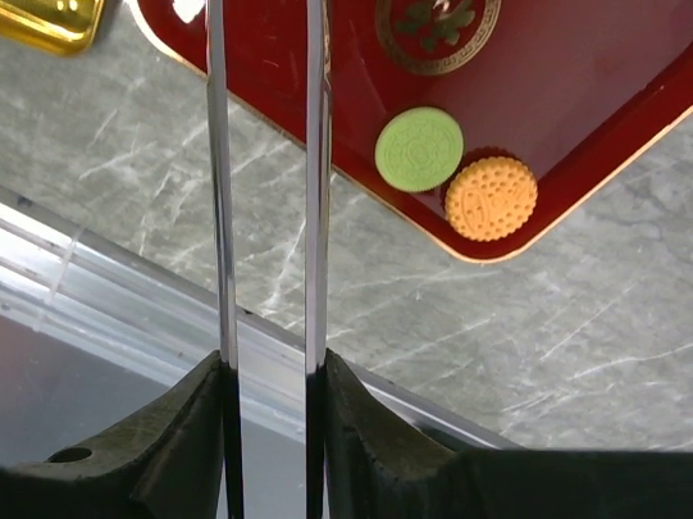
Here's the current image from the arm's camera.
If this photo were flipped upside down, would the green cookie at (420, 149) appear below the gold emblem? no
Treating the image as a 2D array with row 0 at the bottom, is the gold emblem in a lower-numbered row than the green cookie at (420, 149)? no
